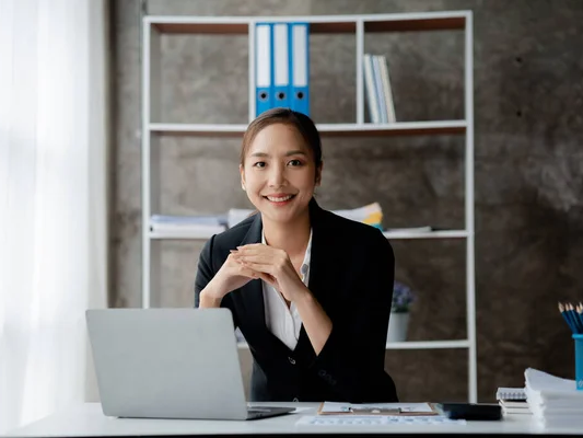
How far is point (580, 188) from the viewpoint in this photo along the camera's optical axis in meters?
3.90

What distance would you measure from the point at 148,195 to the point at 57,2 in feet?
2.59

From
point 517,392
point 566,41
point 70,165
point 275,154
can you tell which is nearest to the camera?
point 517,392

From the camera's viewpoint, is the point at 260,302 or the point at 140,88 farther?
the point at 140,88

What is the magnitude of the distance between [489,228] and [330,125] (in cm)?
88

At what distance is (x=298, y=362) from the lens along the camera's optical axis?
83.9 inches

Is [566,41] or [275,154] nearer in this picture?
[275,154]

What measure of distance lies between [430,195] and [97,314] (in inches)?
96.0

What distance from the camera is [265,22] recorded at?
3477mm

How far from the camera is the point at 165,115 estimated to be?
3.99 meters

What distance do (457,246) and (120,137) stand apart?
1521 mm

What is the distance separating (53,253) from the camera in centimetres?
310

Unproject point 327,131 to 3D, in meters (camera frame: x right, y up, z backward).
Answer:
(0.14, 0.34, -3.63)

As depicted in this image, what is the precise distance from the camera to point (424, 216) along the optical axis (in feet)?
12.8

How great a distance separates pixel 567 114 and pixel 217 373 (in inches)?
106

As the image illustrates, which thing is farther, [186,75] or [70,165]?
[186,75]

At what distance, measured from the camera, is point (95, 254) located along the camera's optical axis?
11.7ft

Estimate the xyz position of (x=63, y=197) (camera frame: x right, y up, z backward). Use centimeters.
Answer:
(-80, 7, -323)

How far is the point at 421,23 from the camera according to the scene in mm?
3609

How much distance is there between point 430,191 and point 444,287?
412mm

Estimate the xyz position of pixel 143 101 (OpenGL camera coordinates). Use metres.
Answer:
(-0.57, 0.45, -3.53)

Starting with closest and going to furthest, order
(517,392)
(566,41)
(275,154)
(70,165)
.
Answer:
1. (517,392)
2. (275,154)
3. (70,165)
4. (566,41)

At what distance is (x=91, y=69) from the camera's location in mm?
3581
